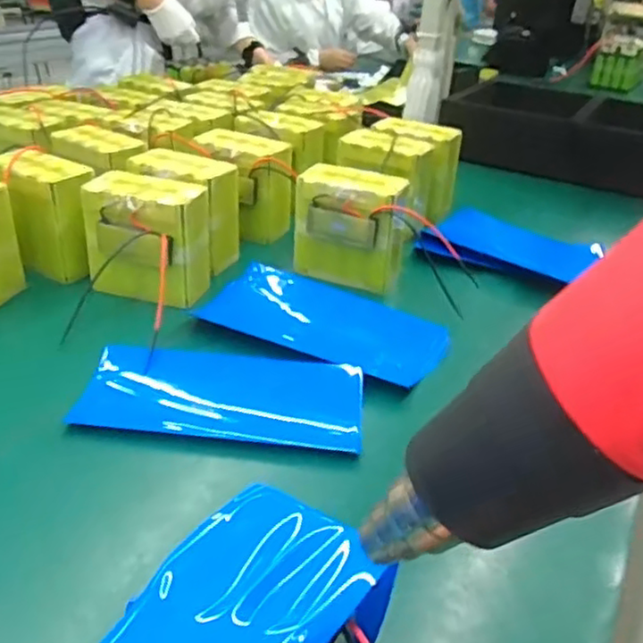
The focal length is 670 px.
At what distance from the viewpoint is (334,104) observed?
1244 mm

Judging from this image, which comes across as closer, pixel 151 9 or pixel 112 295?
pixel 112 295

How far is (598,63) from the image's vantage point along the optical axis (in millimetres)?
2265

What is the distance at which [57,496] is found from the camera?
0.61 m

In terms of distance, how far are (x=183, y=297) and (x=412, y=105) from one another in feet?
2.83

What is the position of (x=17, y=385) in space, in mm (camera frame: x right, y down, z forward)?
(-326, 68, 712)

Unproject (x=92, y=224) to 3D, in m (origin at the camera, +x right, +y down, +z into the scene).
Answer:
(-0.290, -0.122, 0.841)

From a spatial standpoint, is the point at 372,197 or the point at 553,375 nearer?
the point at 553,375

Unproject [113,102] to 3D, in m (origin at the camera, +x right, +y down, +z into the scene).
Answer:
(-0.375, -0.396, 1.202)

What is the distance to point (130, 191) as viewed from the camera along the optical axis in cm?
81.6

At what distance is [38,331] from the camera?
790 mm

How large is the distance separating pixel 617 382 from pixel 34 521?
0.55m

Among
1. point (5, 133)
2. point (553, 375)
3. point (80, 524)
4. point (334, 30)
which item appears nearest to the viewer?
point (553, 375)

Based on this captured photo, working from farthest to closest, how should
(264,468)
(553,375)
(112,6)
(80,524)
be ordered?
(112,6), (264,468), (80,524), (553,375)

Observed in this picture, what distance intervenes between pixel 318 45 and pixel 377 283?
1.60 m

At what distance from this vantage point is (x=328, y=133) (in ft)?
3.88

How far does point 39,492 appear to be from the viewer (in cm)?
61.1

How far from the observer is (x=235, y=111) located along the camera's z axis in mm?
1179

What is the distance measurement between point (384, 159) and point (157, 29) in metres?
0.78

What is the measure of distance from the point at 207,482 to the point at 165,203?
34.4cm

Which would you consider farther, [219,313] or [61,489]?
[219,313]

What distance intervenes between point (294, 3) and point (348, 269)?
5.100 feet

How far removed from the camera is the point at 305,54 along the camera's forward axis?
7.327 ft
